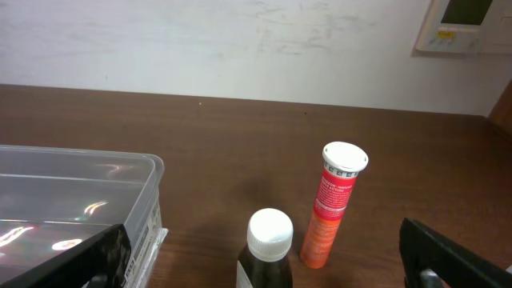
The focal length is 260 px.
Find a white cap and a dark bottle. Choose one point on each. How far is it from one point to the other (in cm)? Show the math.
White cap: pixel (270, 227), depth ≈ 16.4 cm
Dark bottle: pixel (264, 271), depth ≈ 16.7 cm
Gap in the image plane ≈ 3.0 cm
Depth gap = 16.7 - 16.4 = 0.3 cm
Straight-line distance = sqrt(gap in the image plane^2 + depth gap^2) = sqrt(3.0^2 + 0.3^2) = 3.0 cm
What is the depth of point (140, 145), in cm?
43.5
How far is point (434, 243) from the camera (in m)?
0.07
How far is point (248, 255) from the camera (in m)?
0.17
